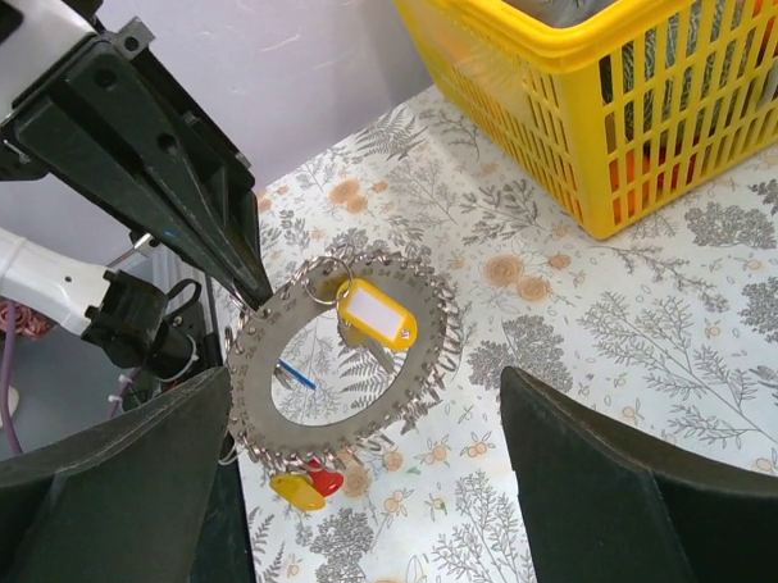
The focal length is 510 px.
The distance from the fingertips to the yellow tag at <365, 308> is 8.2cm.
